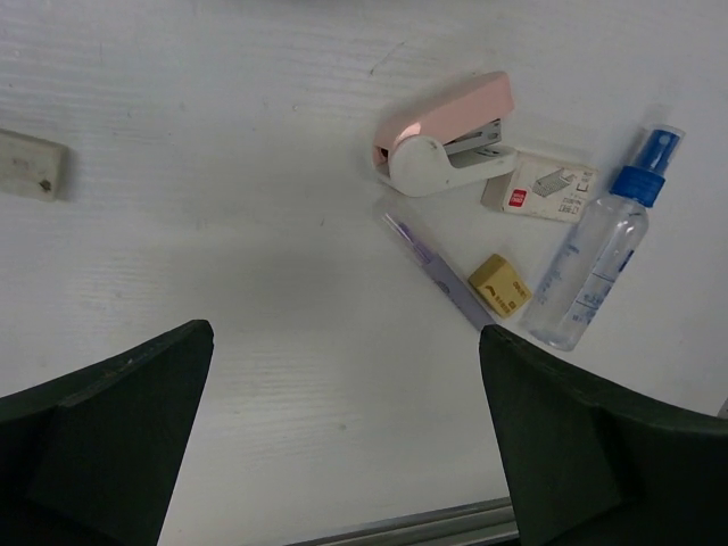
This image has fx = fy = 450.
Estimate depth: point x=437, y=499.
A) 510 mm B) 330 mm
B)
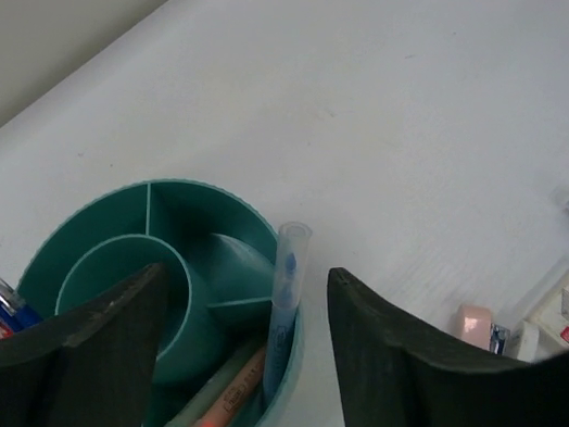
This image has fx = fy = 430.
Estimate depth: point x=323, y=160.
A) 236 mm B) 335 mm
B)
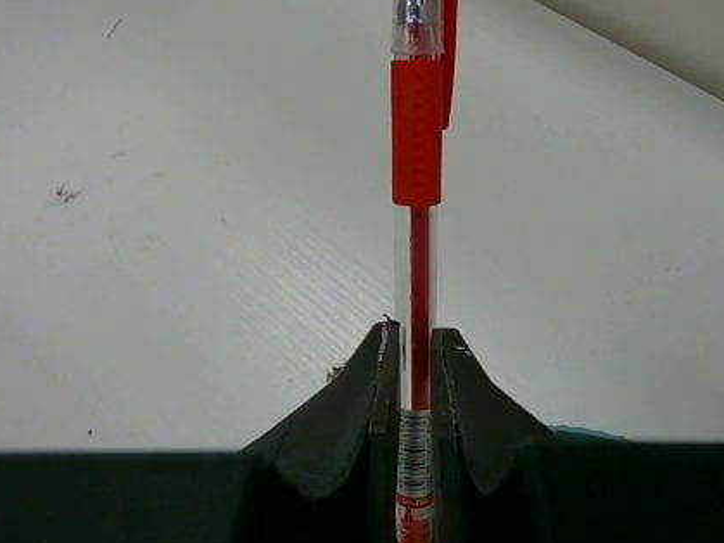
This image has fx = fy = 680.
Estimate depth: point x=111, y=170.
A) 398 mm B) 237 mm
A)
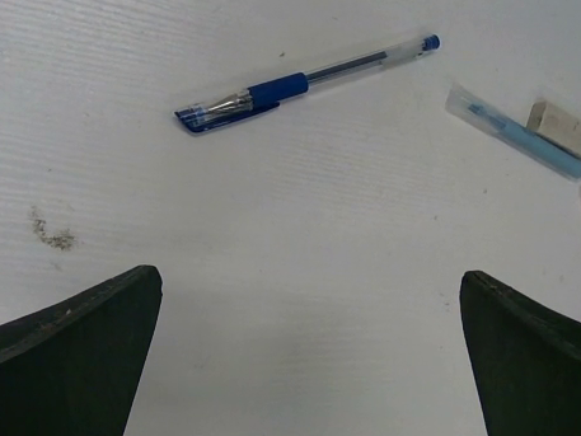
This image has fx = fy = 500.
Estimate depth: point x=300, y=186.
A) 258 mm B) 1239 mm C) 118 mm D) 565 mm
A)
